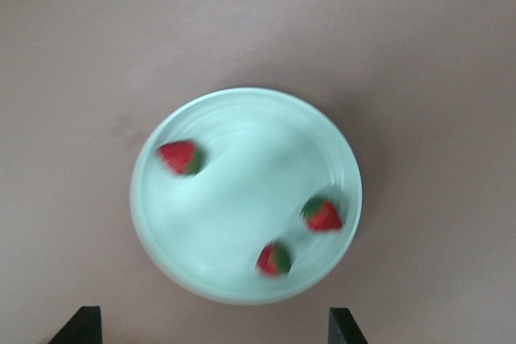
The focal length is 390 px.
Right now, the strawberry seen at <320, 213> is 0.19 meters from the gripper tips.
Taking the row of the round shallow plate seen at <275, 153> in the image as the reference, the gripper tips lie below it.
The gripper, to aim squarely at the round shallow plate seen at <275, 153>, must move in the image up.
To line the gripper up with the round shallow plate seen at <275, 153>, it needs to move 0.04 meters right.
